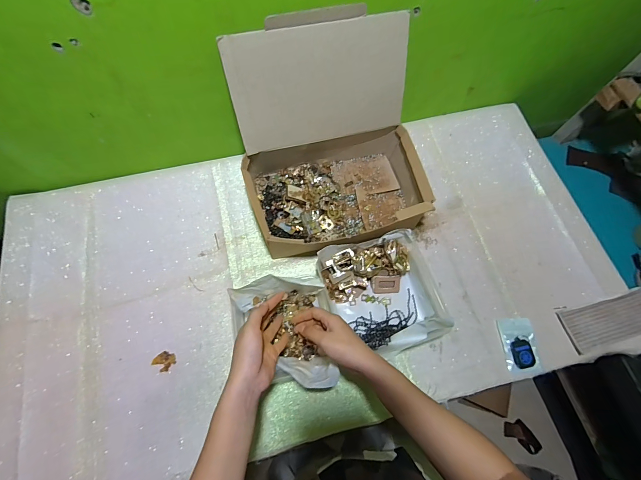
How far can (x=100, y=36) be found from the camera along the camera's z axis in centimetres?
42.3

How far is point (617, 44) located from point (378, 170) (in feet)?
1.883

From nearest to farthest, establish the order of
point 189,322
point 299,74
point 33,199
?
1. point 299,74
2. point 189,322
3. point 33,199

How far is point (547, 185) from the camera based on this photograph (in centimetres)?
68.2

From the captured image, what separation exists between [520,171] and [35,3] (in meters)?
0.881

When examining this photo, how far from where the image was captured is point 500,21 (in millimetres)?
563

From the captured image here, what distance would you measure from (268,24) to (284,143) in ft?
0.633

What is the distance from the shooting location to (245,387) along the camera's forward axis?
1.185ft

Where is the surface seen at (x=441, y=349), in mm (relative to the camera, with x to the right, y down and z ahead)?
(229, 207, 573)

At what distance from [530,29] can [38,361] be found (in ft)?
3.545

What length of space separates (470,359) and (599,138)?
30.75 inches

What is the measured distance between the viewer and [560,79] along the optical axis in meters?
0.720

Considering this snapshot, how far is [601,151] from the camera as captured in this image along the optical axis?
0.872 metres

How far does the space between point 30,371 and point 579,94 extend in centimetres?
135.2

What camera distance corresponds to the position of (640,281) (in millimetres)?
740

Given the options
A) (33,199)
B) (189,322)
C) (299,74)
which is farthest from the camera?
(33,199)

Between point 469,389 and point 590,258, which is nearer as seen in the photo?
point 469,389

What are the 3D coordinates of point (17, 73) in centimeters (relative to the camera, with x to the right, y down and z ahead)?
(-43.2, -23.7, 43.3)

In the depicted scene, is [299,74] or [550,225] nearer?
[299,74]

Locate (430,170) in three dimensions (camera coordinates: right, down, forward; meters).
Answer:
(0.259, -0.163, 0.714)

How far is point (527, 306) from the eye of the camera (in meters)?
0.612

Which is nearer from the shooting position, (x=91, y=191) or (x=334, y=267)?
(x=334, y=267)

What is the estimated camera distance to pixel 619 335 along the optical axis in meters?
0.565
